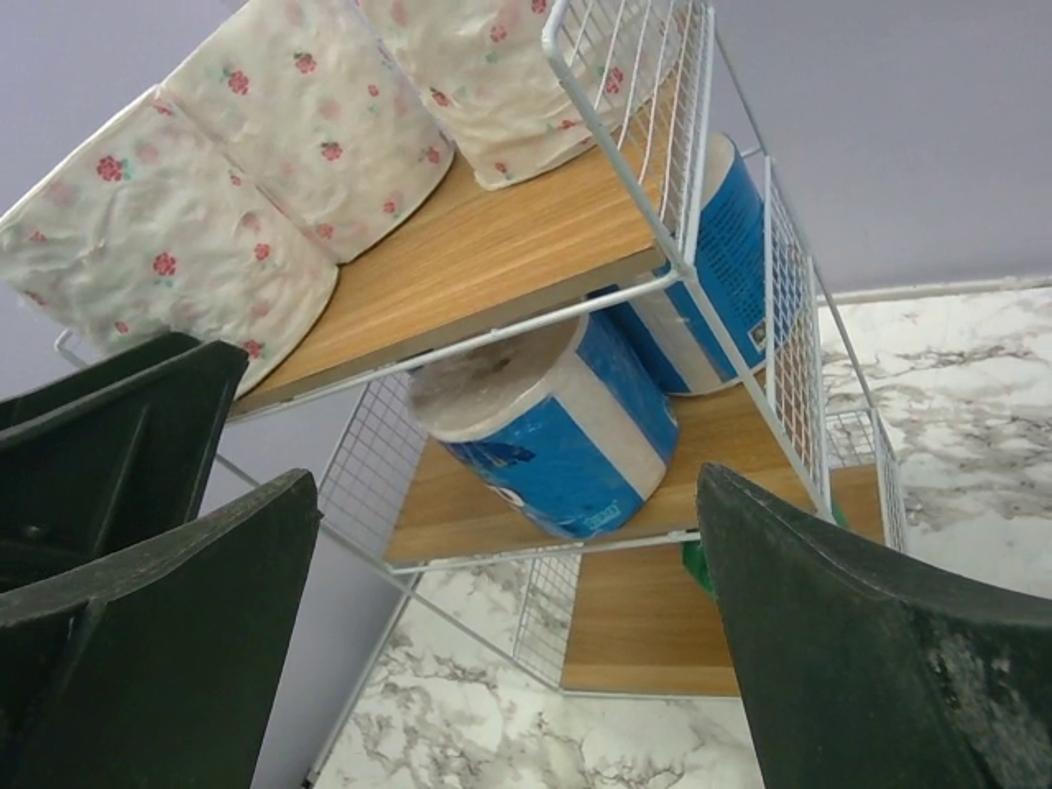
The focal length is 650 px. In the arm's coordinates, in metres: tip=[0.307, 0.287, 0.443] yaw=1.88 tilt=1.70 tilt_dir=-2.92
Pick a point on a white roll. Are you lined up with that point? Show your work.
White roll: pixel (293, 83)
Where the gripper would land if lowered straight down: below the picture
Gap right in the picture: about -0.068 m
Gap up in the picture: about 0.216 m
Picture right, in the arm's axes = (cos(yaw), sin(yaw)) = (cos(1.88), sin(1.88)) = (-0.304, 0.953)
Picture up, in the arm's axes = (-sin(yaw), cos(yaw)) = (-0.953, -0.304)
Move = gap right * picture right + gap up * picture up = -0.068 * (-0.304, 0.953) + 0.216 * (-0.953, -0.304) = (-0.185, -0.130) m
Goal = tip + move = (0.307, 0.287) + (-0.185, -0.130) = (0.122, 0.157) m
Distance to move = sqrt((-0.185)^2 + (-0.130)^2) = 0.226 m
Lined up (within 0.02 m)? 0.226 >= 0.02, so no
